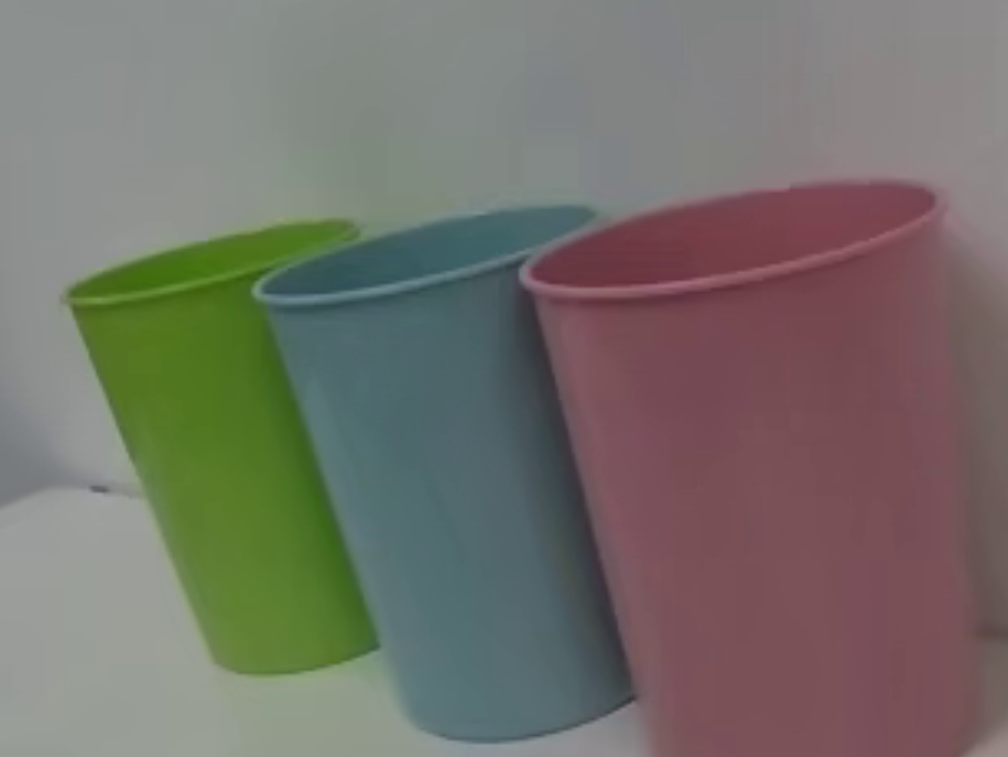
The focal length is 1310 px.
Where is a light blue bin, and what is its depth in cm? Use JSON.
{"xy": [457, 467], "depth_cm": 55.8}
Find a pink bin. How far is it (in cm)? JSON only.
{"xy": [778, 487], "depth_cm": 45.9}
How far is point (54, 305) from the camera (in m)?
1.049
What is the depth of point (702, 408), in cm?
44.8
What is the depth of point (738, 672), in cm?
49.8
